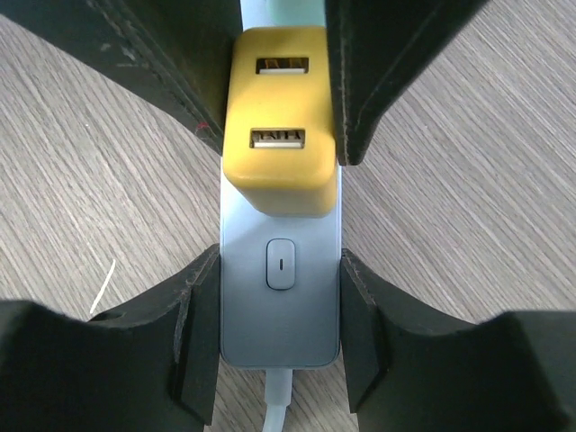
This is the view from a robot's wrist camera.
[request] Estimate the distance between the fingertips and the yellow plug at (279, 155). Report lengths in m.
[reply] 0.08 metres.
